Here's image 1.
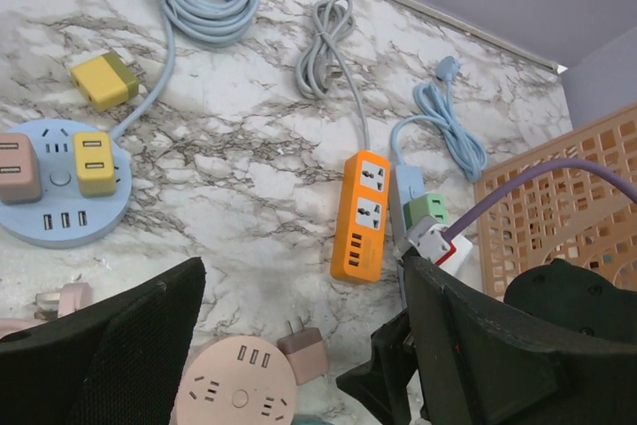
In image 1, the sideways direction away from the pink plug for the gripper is right.
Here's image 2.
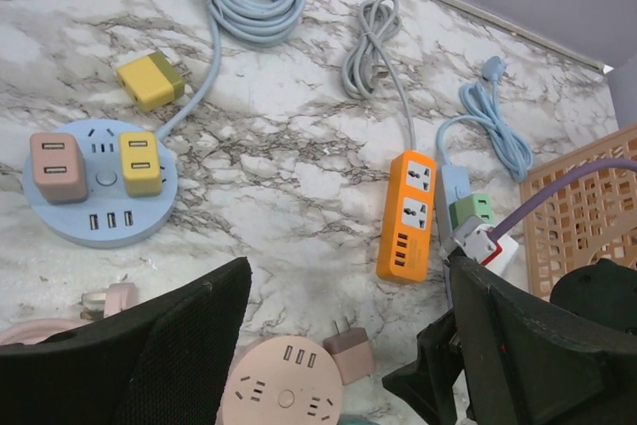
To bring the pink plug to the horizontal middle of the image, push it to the right.
